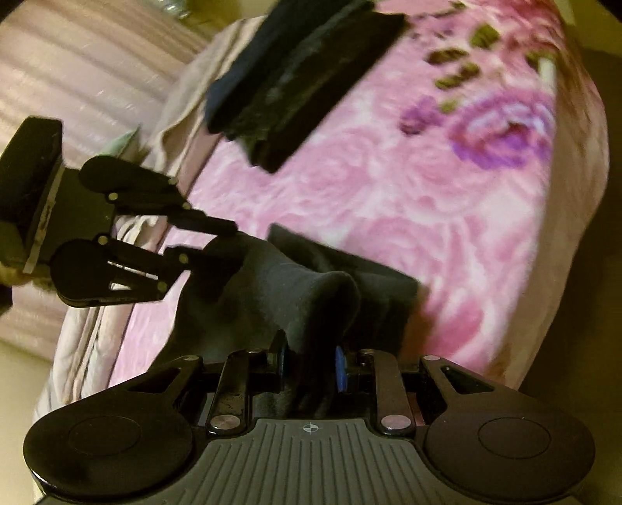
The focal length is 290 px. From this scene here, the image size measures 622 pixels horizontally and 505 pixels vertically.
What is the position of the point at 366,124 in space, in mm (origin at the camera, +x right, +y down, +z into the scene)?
(67, -174, 311)

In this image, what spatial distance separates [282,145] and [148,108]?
162.1 centimetres

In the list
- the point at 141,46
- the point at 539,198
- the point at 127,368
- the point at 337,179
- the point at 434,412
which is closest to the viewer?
the point at 434,412

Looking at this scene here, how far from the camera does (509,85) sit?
0.613 feet

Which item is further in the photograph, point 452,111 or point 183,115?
point 183,115

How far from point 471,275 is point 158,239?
0.724 metres

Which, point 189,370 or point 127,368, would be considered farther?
point 127,368

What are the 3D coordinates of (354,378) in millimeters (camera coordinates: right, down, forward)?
(14, 33, 88)

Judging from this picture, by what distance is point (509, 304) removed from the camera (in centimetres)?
15.1

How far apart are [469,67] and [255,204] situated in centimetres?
34.0

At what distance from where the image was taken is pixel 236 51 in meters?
0.654

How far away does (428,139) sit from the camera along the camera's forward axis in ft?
0.782

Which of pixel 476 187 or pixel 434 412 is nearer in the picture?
pixel 434 412

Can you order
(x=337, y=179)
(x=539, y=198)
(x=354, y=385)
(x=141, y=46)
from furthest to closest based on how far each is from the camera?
1. (x=141, y=46)
2. (x=337, y=179)
3. (x=539, y=198)
4. (x=354, y=385)

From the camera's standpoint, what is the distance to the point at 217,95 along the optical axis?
14.79 inches

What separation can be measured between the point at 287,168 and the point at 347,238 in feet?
0.600

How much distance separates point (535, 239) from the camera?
15.0 centimetres

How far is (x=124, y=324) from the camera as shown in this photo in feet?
2.280

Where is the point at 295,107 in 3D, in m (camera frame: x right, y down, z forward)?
(-0.018, -0.231, 0.368)

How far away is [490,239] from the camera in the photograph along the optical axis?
0.172 metres

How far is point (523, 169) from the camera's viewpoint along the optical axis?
6.50 inches

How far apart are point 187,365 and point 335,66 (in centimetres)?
42.0
